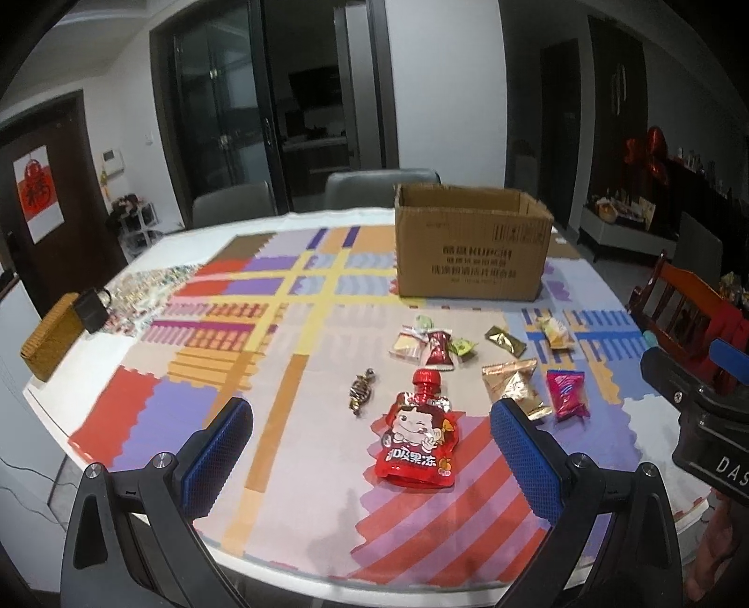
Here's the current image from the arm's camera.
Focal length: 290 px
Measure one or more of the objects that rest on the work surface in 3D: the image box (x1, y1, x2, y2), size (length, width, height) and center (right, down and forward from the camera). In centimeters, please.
- red jelly pouch: [374, 392, 458, 489]; [9.7, 7.3, 2.7]; [4.6, 13.4, 25.6] cm
- red jelly pouch: [546, 370, 590, 420]; [6.2, 5.0, 3.0]; [22.9, 10.4, 26.9] cm
- brown wrapped candy: [349, 368, 375, 417]; [5.9, 2.1, 1.8]; [-1.3, 9.7, 32.0] cm

